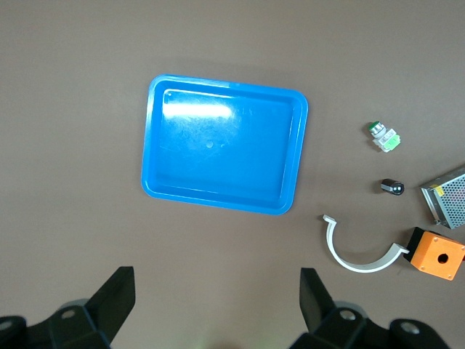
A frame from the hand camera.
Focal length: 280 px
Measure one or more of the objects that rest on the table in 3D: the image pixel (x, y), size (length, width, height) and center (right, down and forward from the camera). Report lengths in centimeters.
black cylindrical part: [394, 187]; [2.7, 2.5, 5.3]; [33.0, 2.5, 58.5] cm
green and white connector: [387, 139]; [6.6, 4.2, 2.9]; [31.1, -8.1, 58.3] cm
blue plastic tray: [221, 144]; [33.4, 26.1, 2.7]; [-2.2, -6.2, 60.9] cm

